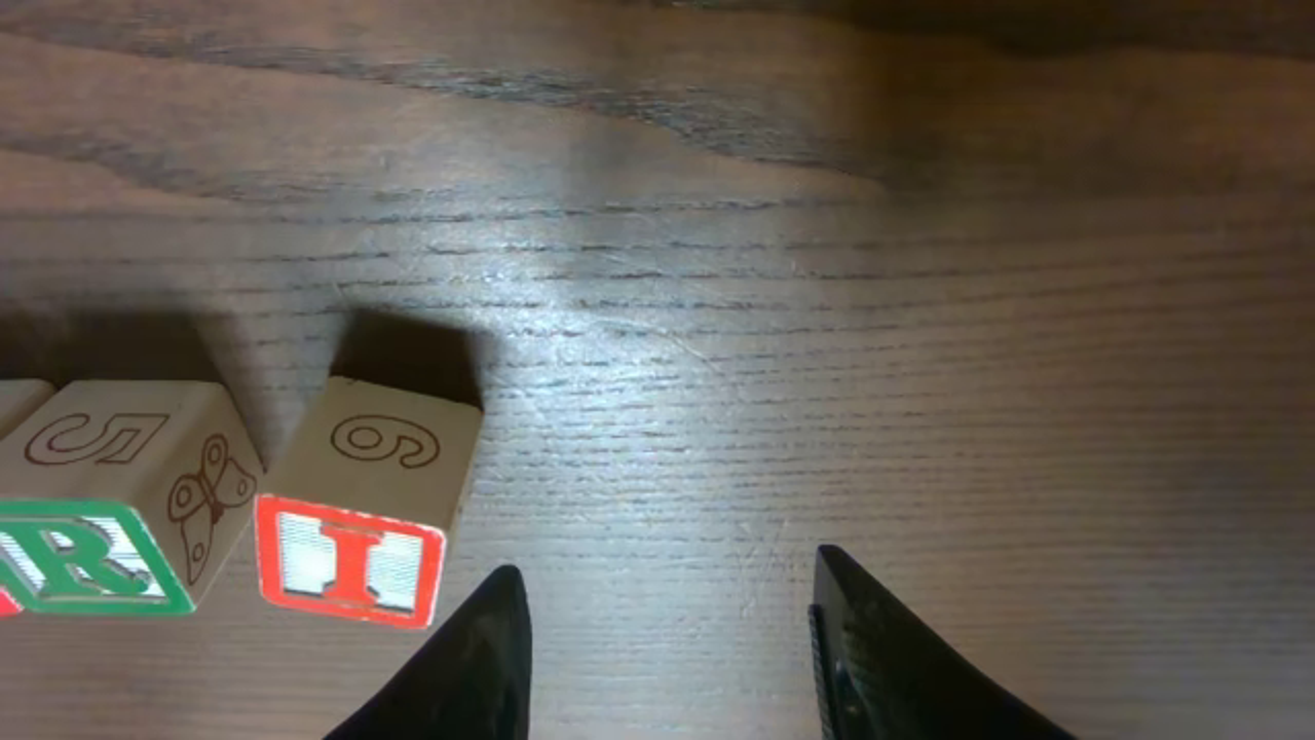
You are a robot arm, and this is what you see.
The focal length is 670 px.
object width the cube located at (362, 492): 30 mm
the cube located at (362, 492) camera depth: 107 mm
